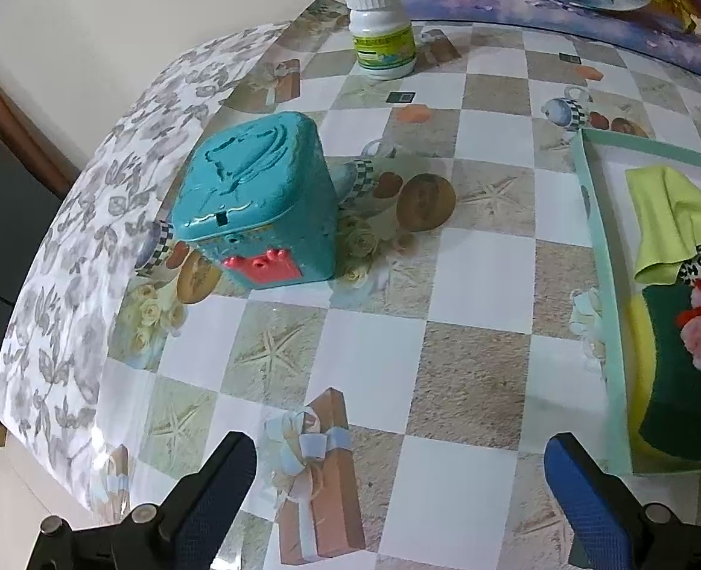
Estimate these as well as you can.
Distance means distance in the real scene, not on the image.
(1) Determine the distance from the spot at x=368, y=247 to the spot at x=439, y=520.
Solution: 17.1 centimeters
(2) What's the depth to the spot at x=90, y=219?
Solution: 38.2 centimeters
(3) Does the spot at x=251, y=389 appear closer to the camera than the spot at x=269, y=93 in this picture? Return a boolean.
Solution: True
